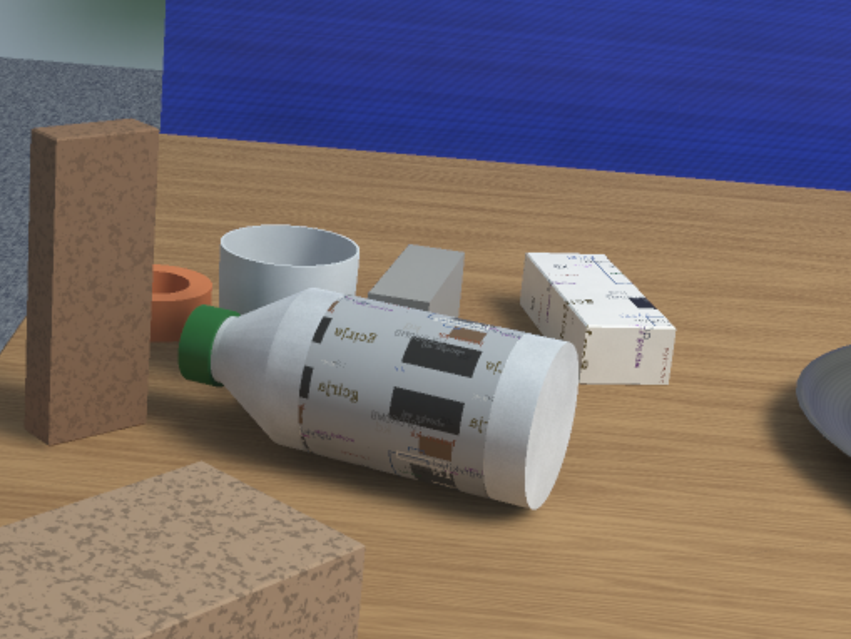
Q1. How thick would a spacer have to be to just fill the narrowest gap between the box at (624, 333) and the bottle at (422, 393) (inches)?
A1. Around 4 inches

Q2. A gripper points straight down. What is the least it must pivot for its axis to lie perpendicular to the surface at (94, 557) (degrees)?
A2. Around 0 deg

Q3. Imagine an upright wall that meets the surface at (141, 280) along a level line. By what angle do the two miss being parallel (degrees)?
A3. Around 0 deg

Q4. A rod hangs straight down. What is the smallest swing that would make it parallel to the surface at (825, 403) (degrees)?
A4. Around 69 deg

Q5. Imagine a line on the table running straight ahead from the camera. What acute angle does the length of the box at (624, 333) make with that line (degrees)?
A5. Around 13 deg

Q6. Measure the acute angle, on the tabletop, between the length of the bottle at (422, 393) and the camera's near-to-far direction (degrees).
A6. Around 71 deg

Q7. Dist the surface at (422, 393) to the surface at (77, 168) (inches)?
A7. Around 6 inches

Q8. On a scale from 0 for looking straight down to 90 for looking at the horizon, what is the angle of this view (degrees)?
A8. Around 71 deg

